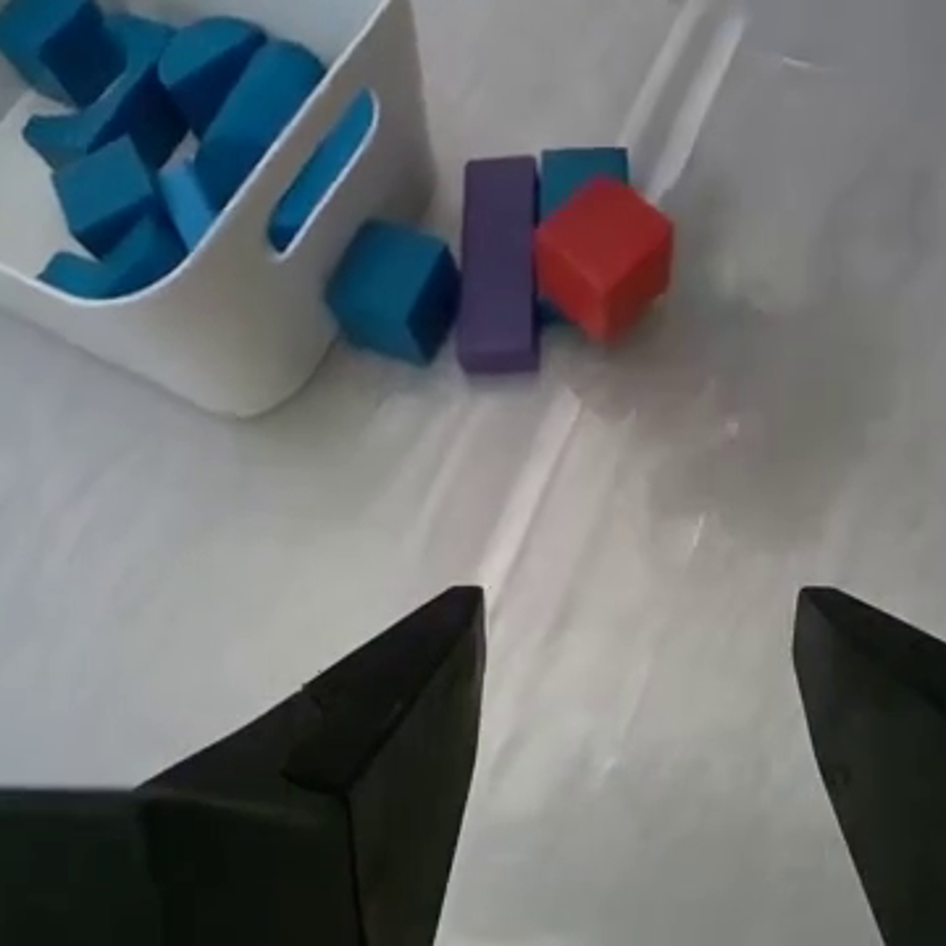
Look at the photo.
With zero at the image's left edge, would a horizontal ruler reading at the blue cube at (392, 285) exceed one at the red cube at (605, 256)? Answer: No.
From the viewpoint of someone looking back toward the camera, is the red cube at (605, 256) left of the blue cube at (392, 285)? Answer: Yes.
